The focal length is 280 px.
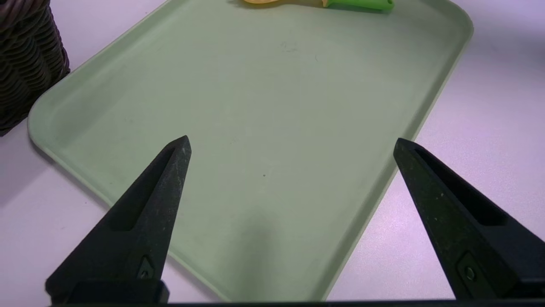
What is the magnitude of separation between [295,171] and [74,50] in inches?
9.36

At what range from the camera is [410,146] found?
109 millimetres

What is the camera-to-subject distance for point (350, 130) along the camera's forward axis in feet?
0.814

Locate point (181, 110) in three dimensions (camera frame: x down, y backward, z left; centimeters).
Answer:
(-4.0, -24.1, 7.9)

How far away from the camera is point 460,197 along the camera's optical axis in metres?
0.085

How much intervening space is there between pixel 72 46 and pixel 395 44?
0.324 meters

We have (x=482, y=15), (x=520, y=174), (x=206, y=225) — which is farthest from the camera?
(x=482, y=15)

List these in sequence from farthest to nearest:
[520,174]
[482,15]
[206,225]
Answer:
[482,15] > [520,174] > [206,225]

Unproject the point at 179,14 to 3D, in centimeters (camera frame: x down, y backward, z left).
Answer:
(-14.5, -28.1, 9.5)

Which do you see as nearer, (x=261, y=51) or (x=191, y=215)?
(x=191, y=215)

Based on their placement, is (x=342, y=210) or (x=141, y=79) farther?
(x=141, y=79)

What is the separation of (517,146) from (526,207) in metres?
0.059

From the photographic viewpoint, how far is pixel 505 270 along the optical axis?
6.2 centimetres

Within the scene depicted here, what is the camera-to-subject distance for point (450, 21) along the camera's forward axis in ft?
1.024

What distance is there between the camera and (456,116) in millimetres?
266

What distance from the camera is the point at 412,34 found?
29.9 centimetres

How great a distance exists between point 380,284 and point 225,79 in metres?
0.214

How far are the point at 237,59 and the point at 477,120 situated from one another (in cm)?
24.2

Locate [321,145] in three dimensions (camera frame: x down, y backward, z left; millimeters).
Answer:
(-9, -240, -43)

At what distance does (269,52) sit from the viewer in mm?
273

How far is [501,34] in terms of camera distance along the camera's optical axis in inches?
12.36

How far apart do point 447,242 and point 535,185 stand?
0.244 m

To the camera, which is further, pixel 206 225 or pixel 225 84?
pixel 225 84
